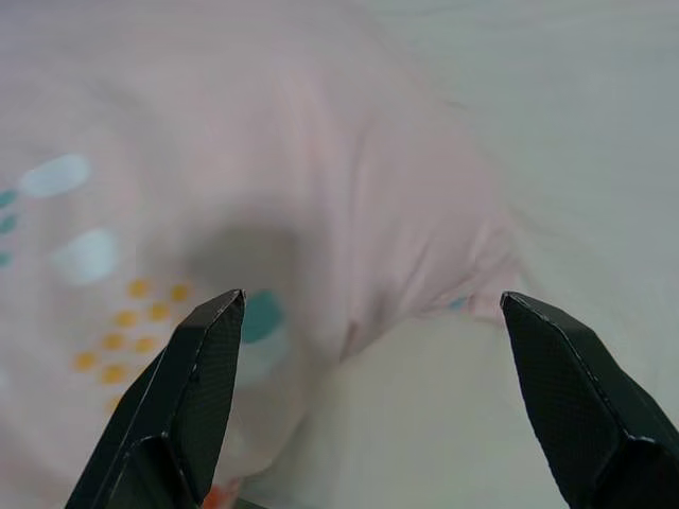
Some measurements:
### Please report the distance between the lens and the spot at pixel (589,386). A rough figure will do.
Estimated at 8 cm.

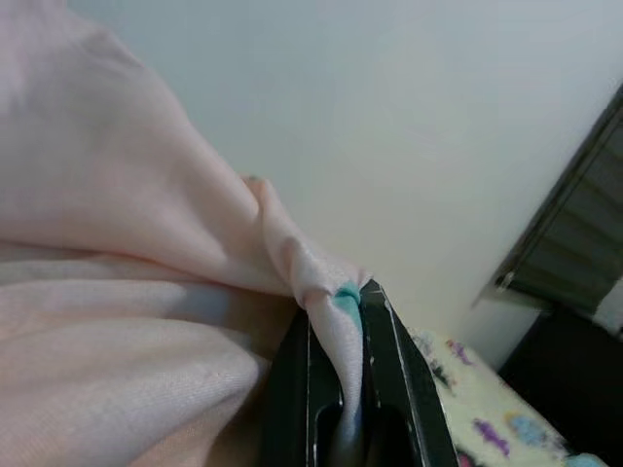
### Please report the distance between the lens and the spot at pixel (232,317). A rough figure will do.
Estimated at 9 cm.

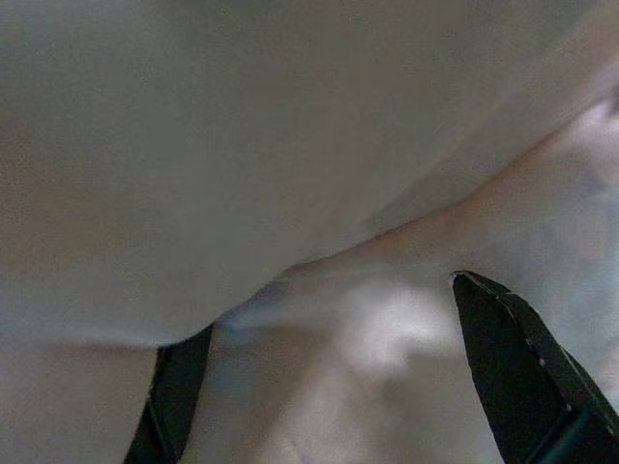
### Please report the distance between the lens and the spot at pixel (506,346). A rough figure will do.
Estimated at 8 cm.

